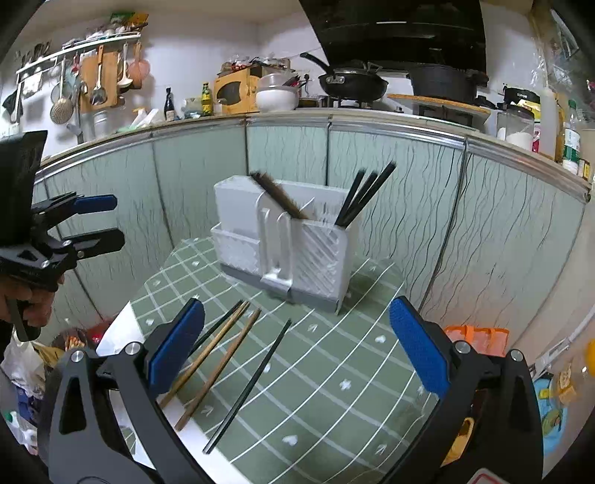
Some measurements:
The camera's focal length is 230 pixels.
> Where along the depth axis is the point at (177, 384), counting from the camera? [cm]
23.2 centimetres
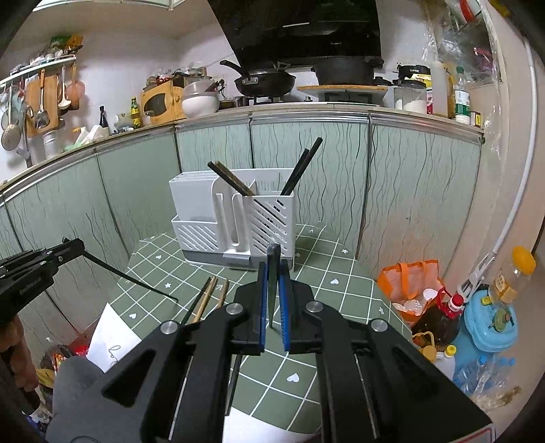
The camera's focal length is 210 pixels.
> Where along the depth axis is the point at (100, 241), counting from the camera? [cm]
65.9 centimetres
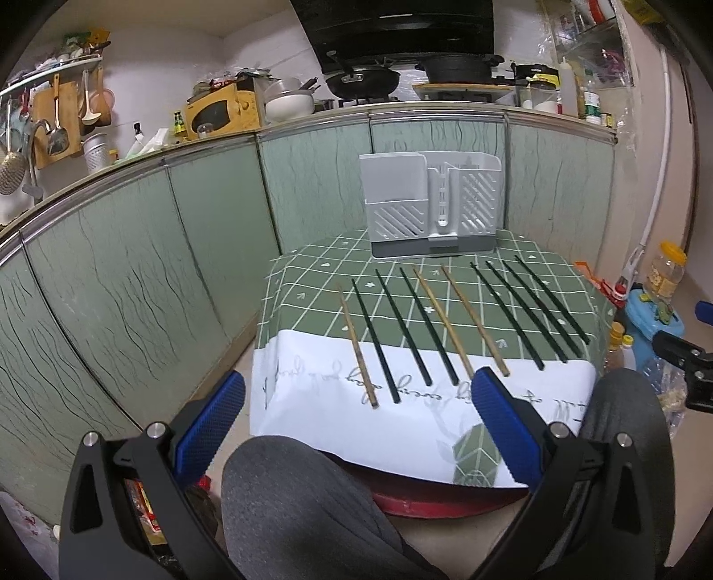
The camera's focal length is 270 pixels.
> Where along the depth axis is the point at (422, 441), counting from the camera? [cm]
21.8 centimetres
